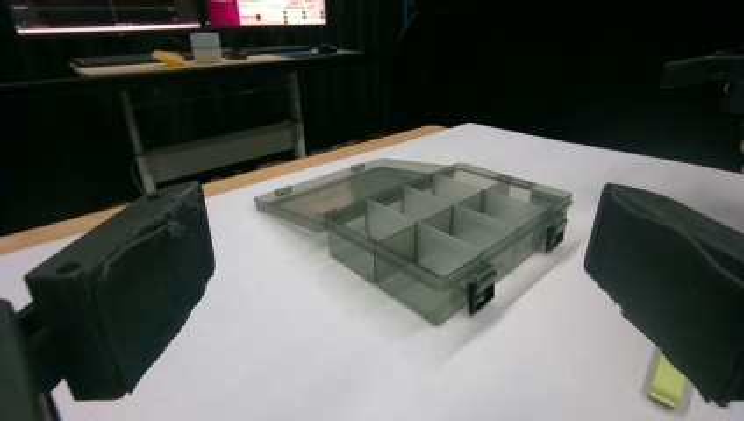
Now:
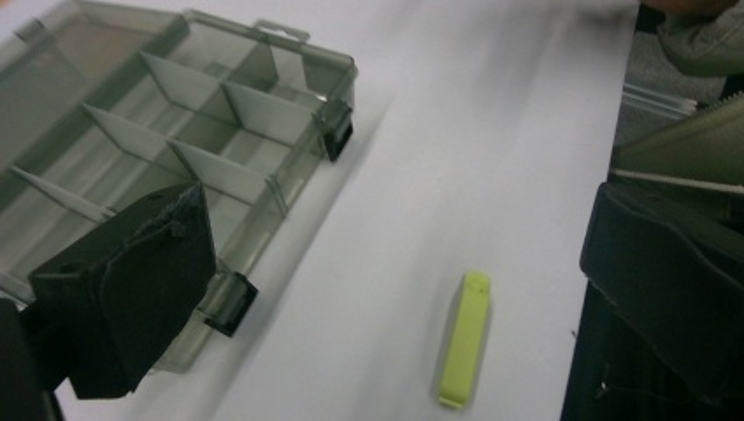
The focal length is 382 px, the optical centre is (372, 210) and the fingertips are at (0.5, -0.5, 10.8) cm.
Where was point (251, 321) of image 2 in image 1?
[484, 314]
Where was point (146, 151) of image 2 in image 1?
[399, 226]
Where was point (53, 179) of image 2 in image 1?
[348, 228]
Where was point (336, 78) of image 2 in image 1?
[553, 206]
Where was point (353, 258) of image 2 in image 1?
[564, 302]
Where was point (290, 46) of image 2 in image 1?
[524, 186]
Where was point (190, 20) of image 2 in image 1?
[457, 169]
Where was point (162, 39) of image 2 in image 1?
[428, 177]
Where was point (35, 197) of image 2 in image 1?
[334, 235]
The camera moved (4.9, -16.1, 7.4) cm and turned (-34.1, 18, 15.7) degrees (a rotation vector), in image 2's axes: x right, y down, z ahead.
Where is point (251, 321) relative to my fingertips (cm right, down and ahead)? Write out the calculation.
Match in image 1: (484, 314)
Lens distortion: small
Corrected for the turn = (484, 314) rotated by (34.1, -18, -15.7) degrees = (352, 63)
Shift in y = 63 - 321 = -258 px
Pixels from centre = 63 - 210 = -147 px
Depth = (focal length * move down - pixels from centre * move ahead) / shift = (382 * (-16.1) - (-147) * 7.4) / (-258) = (-6150.2 - (-1087.8)) / (-258) = -5062.4 / (-258) = 19.6 cm
Right of the camera = (x - centre x) * depth / focal length = (251 - 372) * 19.6 / 382 = -6.2 cm
Down from the camera = (y - centre y) * depth / focal length = (321 - 210) * 19.6 / 382 = 5.7 cm
Offset = (right, down, depth) - fingertips = (-6.2, 5.7, 19.6) - (0.5, -0.5, 10.8) = (-6.7, 6.2, 8.8) cm
Would closing now pinch that exact spot? no
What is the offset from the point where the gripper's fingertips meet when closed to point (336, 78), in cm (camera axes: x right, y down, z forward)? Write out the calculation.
Match in image 1: (553, 206)
Lens distortion: small
Corrected for the turn = (553, 206) rotated by (34.1, -18, -15.7) degrees = (401, -83)
Shift in y = -83 - 78 = -161 px
Pixels from centre = -83 - 210 = -293 px
Depth = (focal length * move down - pixels from centre * move ahead) / shift = (382 * (-16.1) - (-293) * 7.4) / (-161) = (-6150.2 - (-2168.2)) / (-161) = -3982 / (-161) = 24.7 cm
Right of the camera = (x - centre x) * depth / focal length = (336 - 372) * 24.7 / 382 = -2.3 cm
Down from the camera = (y - centre y) * depth / focal length = (78 - 210) * 24.7 / 382 = -8.5 cm
Offset = (right, down, depth) - fingertips = (-2.3, -8.5, 24.7) - (0.5, -0.5, 10.8) = (-2.8, -8.0, 13.9) cm
Would closing now pinch that exact spot? no
